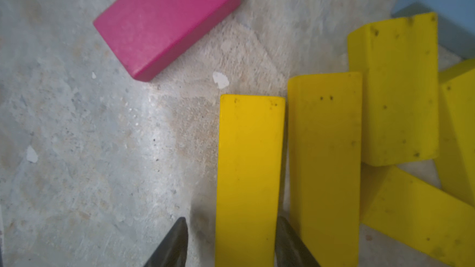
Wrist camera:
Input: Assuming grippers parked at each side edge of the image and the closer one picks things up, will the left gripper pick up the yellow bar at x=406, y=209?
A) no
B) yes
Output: A)
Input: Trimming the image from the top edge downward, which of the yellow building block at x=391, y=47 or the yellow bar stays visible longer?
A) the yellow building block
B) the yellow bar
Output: B)
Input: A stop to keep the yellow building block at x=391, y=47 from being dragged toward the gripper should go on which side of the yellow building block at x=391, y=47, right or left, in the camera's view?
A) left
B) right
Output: A)
